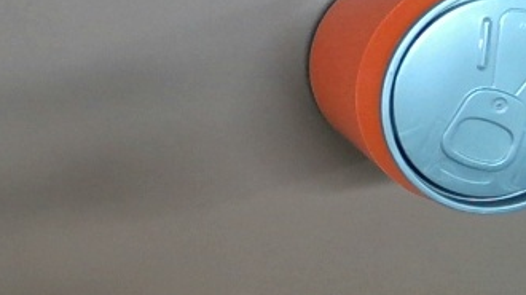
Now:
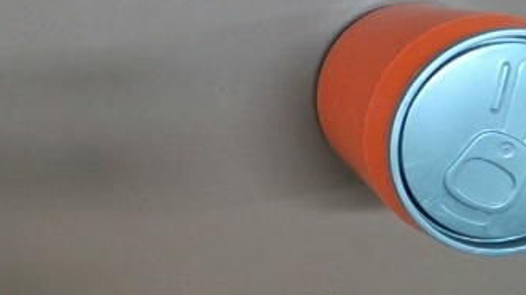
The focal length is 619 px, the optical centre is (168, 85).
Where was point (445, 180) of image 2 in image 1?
[442, 144]
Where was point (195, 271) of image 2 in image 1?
[214, 267]
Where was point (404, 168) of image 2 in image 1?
[399, 137]
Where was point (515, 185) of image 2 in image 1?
[513, 140]
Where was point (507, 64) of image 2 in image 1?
[488, 19]
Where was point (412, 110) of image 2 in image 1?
[399, 78]
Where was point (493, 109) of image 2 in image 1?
[480, 66]
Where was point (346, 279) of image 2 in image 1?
[365, 257]
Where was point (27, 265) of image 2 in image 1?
[48, 283]
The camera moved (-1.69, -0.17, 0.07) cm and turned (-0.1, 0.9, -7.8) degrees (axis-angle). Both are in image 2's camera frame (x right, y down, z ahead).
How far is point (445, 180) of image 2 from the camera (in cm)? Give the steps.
In image 1: (442, 144)
Lens distortion: small
Corrected for the turn = (442, 144) rotated by (0.1, -0.9, 7.8) degrees = (420, 178)
Parallax in x = 420 - 445 = -25 px
Pixels from centre = 420 - 168 = 252 px
Depth = (focal length * move right - pixels from centre * move ahead) / parallax = (619 * (-1.69) - 252 * 0.07) / (-25) = (-1046.11 - 17.64) / (-25) = -1063.75 / (-25) = 42.5 cm
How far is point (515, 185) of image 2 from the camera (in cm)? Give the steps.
In image 1: (513, 140)
Lens distortion: small
Corrected for the turn = (513, 140) rotated by (0.1, -0.9, 7.8) degrees = (490, 184)
Parallax in x = 490 - 515 = -25 px
Pixels from centre = 490 - 168 = 322 px
Depth = (focal length * move right - pixels from centre * move ahead) / parallax = (619 * (-1.69) - 322 * 0.07) / (-25) = (-1046.11 - 22.54) / (-25) = -1068.65 / (-25) = 42.7 cm
